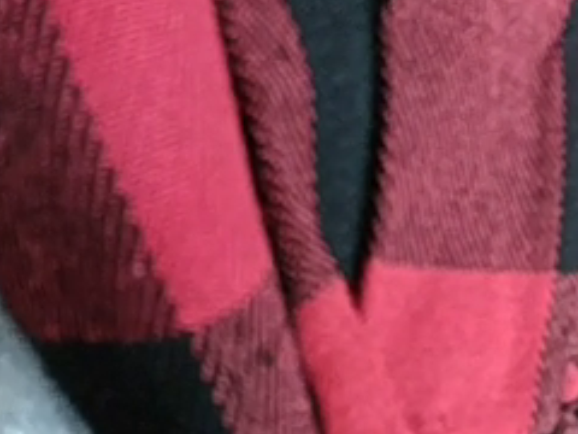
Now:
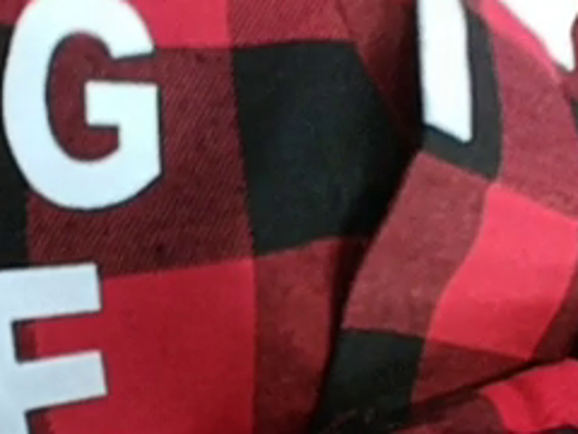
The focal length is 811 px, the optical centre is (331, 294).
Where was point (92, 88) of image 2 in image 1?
out of view
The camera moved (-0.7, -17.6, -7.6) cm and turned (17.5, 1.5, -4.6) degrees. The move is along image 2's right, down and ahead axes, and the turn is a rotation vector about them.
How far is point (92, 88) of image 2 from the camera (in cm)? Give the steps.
Match in image 1: out of view, so can't triangulate
Depth by eye ≈ 12.2 cm
